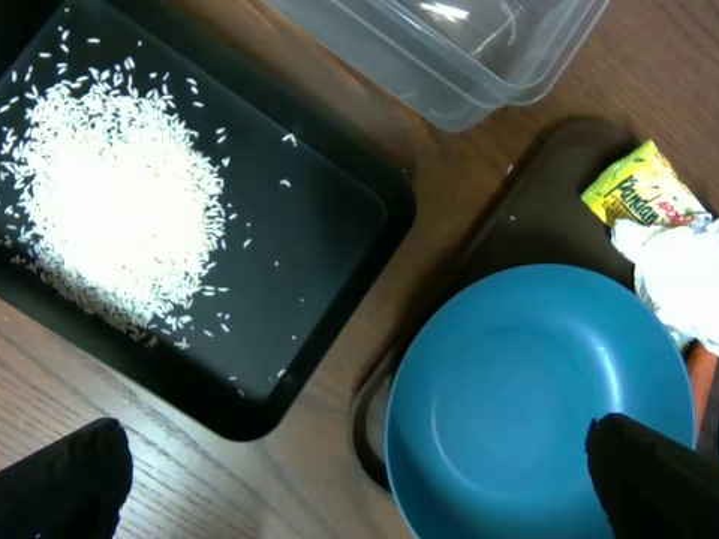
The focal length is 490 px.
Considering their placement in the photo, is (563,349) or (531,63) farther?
(563,349)

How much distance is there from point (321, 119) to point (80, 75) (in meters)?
0.155

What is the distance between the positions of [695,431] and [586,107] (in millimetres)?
233

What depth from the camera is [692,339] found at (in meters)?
0.345

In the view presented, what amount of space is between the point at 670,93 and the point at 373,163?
24.1 centimetres

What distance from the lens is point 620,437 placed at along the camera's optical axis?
0.085 meters

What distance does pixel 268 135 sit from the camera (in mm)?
321

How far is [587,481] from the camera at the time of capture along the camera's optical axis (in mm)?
338

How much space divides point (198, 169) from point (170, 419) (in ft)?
0.528

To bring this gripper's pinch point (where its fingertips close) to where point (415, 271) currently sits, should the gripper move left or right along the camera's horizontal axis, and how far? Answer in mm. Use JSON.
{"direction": "right", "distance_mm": 40}

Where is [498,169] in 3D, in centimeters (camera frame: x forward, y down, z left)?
(34.6, -7.1, -9.8)

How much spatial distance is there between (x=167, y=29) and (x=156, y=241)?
0.137m

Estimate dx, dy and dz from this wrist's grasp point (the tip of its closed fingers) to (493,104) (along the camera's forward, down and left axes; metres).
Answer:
(0.166, -0.123, -0.074)

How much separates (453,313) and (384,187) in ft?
0.312

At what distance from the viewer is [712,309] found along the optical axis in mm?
335

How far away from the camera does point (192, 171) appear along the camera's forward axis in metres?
0.312

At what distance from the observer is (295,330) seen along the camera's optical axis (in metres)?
0.320

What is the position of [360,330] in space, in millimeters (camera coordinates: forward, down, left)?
(326, 41, 0)

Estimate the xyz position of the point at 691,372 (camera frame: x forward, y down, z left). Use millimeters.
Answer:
(344, 73, -235)

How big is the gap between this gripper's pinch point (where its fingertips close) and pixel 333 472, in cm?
24.7

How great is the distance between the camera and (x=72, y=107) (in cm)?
30.3

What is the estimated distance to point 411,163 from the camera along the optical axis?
1.103 ft

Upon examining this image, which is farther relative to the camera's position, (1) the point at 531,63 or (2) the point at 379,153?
(2) the point at 379,153

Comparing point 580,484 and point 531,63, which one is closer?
point 531,63

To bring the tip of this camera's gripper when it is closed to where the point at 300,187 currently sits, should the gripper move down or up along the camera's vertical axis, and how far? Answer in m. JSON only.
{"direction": "up", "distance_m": 0.088}
